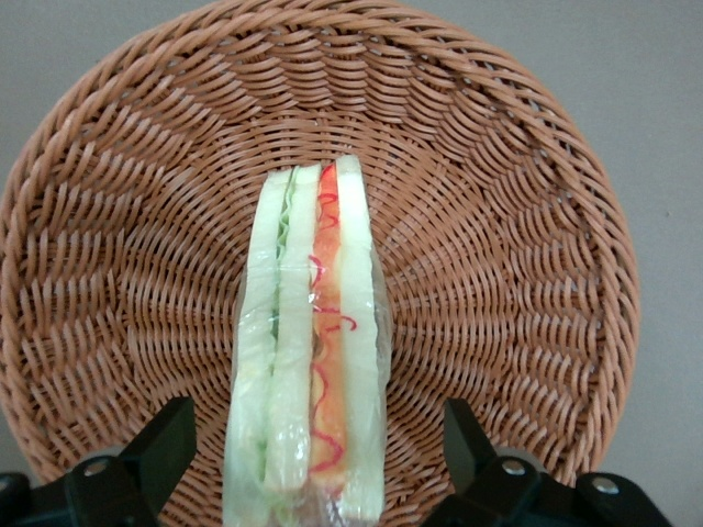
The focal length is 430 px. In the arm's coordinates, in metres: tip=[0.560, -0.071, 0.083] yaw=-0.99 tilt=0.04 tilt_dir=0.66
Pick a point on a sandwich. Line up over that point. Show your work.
Sandwich: pixel (313, 361)
Spot straight below the gripper: (322, 405)
Error right in the image ≈ -0.001 m
Error up in the image ≈ 0.026 m
Image right, in the arm's axes = (cos(yaw), sin(yaw)) = (cos(-0.99), sin(-0.99)) = (0.549, -0.836)
Image up, in the arm's axes = (-sin(yaw), cos(yaw)) = (0.836, 0.549)
Move = error right × image right + error up × image up = -0.001 × (0.549, -0.836) + 0.026 × (0.836, 0.549) = (0.021, 0.015) m
Target = tip + move = (0.560, -0.071) + (0.021, 0.015) = (0.581, -0.056) m
Distance to move = √(0.021² + 0.015²) = 0.026 m
Lined up already (within 0.02 m)? 0.026 ≥ 0.02, so no
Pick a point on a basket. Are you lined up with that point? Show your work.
Basket: pixel (517, 276)
Spot straight below the gripper: (322, 405)
Error right in the image ≈ 0.099 m
Error up in the image ≈ 0.040 m
Image right, in the arm's axes = (cos(yaw), sin(yaw)) = (cos(-0.99), sin(-0.99)) = (0.549, -0.836)
Image up, in the arm's axes = (-sin(yaw), cos(yaw)) = (0.836, 0.549)
Move = error right × image right + error up × image up = 0.099 × (0.549, -0.836) + 0.040 × (0.836, 0.549) = (0.088, -0.061) m
Target = tip + move = (0.560, -0.071) + (0.088, -0.061) = (0.648, -0.132) m
Distance to move = √(0.088² + (-0.061)²) = 0.107 m
Lined up (within 0.02 m)? 0.107 ≥ 0.02, so no
